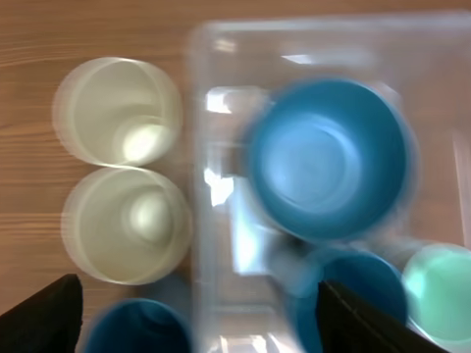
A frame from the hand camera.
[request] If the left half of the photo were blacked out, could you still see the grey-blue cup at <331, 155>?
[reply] yes
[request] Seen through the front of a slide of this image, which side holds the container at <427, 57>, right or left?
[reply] right
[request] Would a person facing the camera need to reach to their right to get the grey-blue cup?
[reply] no
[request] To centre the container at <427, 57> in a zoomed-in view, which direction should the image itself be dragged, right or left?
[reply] left
